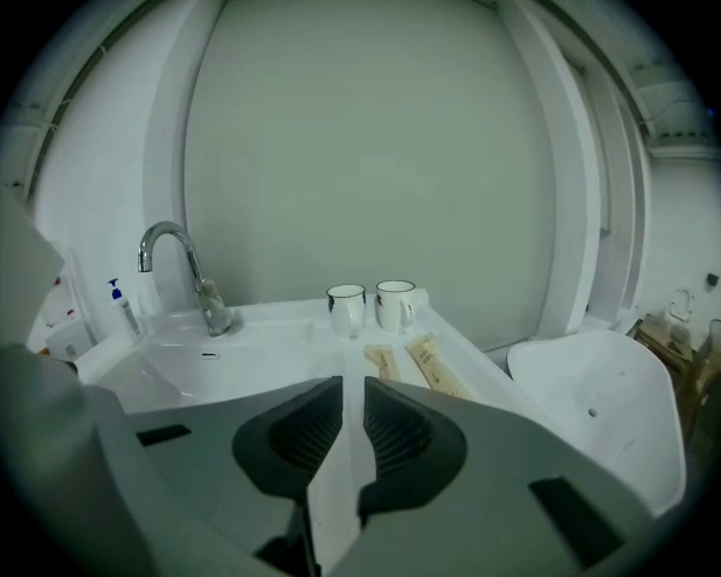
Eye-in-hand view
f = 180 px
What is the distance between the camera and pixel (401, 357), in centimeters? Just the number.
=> 28.2
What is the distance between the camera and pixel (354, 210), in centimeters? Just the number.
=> 48.6
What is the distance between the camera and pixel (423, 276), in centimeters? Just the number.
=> 56.4
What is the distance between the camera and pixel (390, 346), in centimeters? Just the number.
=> 31.6
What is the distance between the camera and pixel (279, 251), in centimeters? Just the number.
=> 49.9
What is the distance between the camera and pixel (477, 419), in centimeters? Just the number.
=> 5.4
